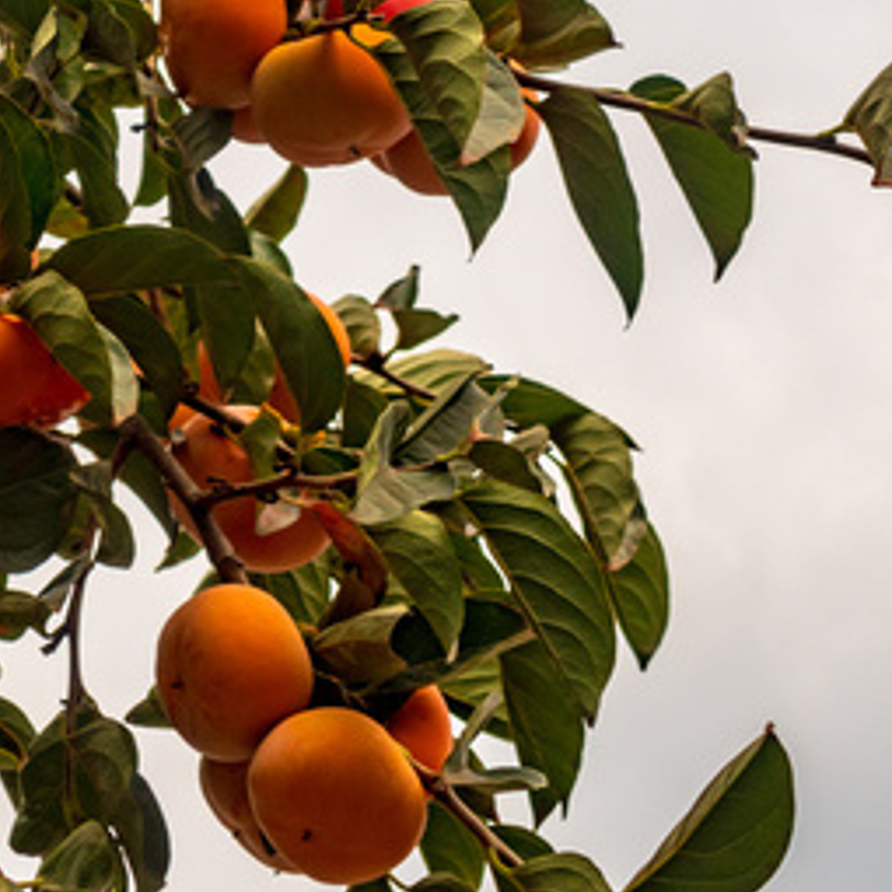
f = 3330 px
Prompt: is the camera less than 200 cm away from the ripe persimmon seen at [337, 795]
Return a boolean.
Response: True

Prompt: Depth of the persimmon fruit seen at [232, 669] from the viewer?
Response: About 127 cm

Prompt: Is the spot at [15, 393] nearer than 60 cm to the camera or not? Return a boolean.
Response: False

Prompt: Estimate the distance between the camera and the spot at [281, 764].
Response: About 125 cm

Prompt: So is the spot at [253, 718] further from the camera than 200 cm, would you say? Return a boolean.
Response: False

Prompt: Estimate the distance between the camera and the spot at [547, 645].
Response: About 133 cm

